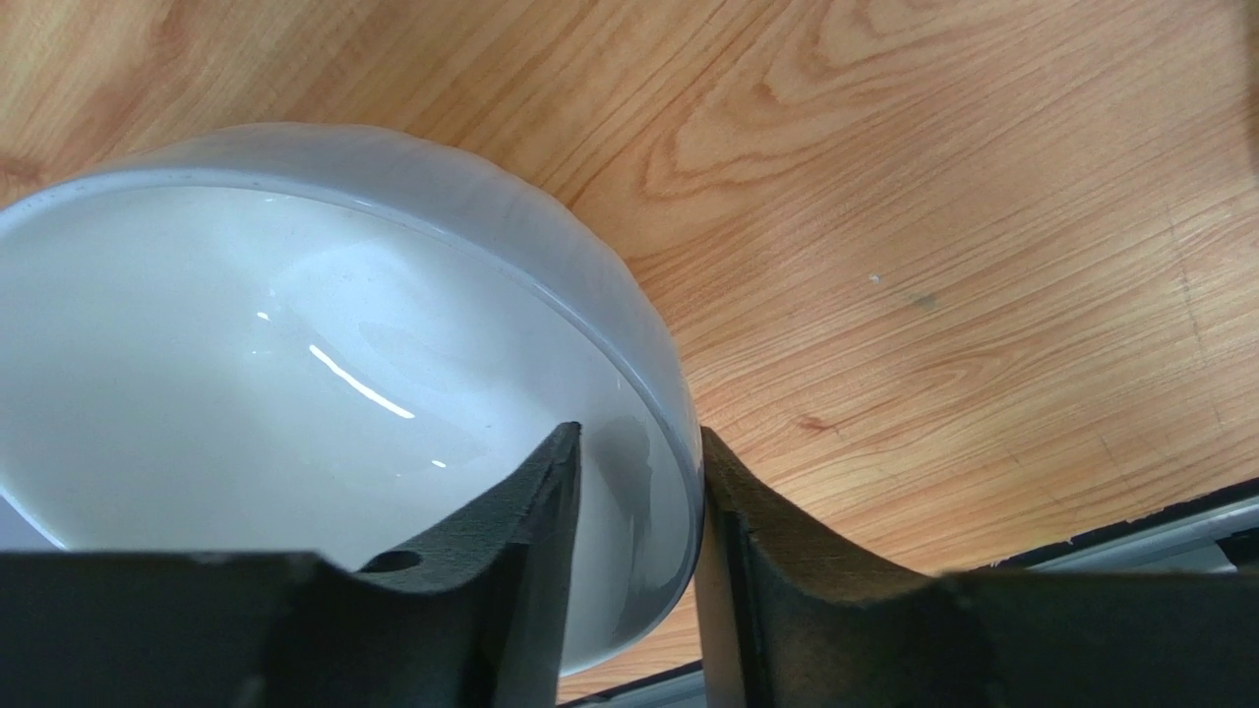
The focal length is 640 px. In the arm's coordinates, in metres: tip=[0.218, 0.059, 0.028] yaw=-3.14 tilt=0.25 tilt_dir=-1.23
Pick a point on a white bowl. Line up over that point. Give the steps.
White bowl: at (317, 316)
Spot straight below the gripper: (635, 441)
Error right in the picture ~ -0.074 m
Error up in the picture ~ 0.024 m
Picture right, in the arm's axes = (cos(yaw), sin(yaw)) = (cos(-3.14), sin(-3.14)) = (-1.000, -0.002)
Picture up, in the arm's axes = (-sin(yaw), cos(yaw)) = (0.002, -1.000)
Move = error right * picture right + error up * picture up = -0.074 * (-1.000, -0.002) + 0.024 * (0.002, -1.000) = (0.074, -0.024) m
Target = tip + move = (0.218, 0.059) + (0.074, -0.024) = (0.292, 0.035) m
Length of the move = sqrt(0.074**2 + (-0.024)**2) = 0.078 m
Lined up to begin with (within 0.02 m)? 0.078 >= 0.02, so no
